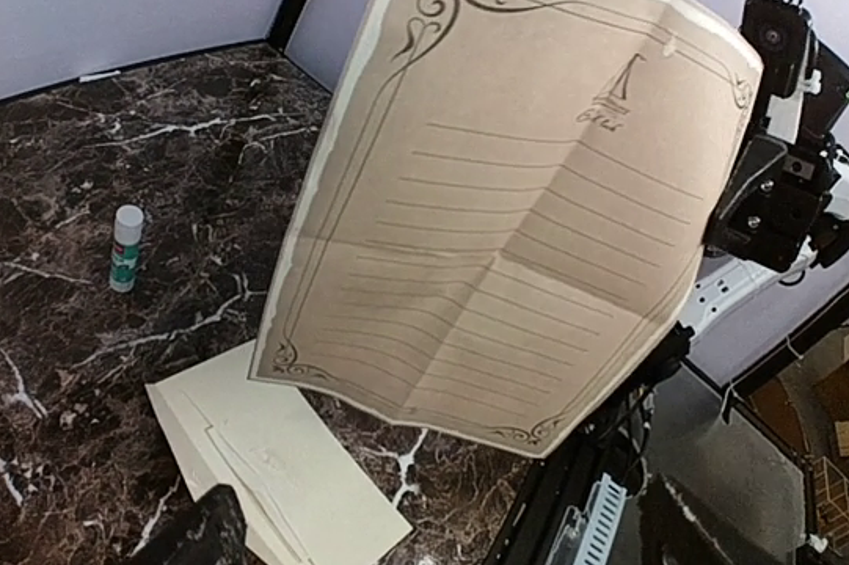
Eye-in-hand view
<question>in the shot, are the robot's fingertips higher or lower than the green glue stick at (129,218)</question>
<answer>lower</answer>
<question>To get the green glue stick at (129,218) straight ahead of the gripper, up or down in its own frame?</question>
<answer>down</answer>
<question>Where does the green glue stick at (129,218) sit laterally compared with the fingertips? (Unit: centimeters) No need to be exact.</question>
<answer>left by 24</answer>
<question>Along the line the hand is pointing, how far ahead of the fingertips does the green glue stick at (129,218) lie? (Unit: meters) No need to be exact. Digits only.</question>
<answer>0.29</answer>
